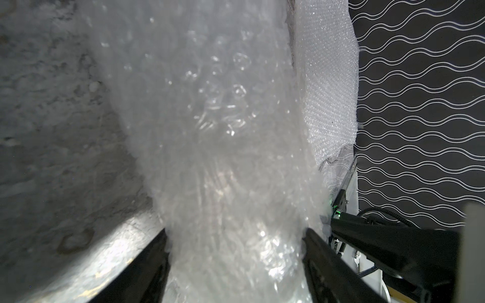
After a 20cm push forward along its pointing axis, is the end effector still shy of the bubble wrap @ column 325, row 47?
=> Yes.
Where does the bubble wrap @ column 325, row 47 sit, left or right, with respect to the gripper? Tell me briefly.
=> Right, I think.
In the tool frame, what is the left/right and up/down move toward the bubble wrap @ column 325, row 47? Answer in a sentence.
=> You'd move 15.7cm right and 9.5cm up.
